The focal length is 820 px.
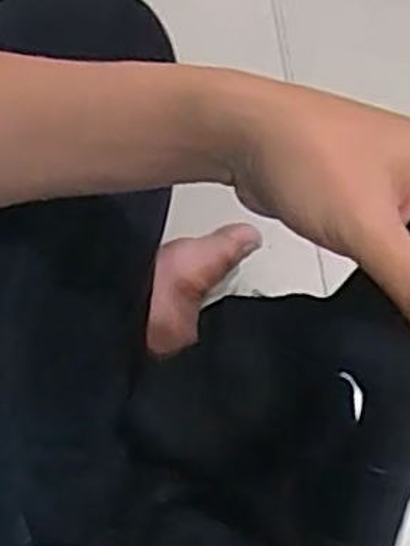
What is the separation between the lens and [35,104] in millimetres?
396

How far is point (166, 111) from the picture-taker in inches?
14.64

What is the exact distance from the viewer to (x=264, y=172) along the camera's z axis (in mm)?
353

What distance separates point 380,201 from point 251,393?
0.921 ft

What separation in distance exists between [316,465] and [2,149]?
30.1cm

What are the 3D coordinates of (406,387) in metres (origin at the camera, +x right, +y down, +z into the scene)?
(0.140, 0.081, 0.581)

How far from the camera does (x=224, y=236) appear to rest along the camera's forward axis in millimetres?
607

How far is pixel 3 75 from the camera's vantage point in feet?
1.31

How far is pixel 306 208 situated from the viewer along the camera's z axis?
0.34 m

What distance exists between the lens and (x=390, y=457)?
55.7 centimetres

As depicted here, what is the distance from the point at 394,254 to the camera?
1.091ft

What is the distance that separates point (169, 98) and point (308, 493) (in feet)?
0.97

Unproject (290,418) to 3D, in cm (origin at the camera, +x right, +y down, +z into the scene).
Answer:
(6.0, 10.2, 58.0)

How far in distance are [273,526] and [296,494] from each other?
0.03 m

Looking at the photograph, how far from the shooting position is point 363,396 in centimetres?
58.7

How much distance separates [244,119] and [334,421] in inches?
11.45

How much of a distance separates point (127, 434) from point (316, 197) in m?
0.27

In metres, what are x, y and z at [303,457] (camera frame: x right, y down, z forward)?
(0.067, 0.126, 0.561)
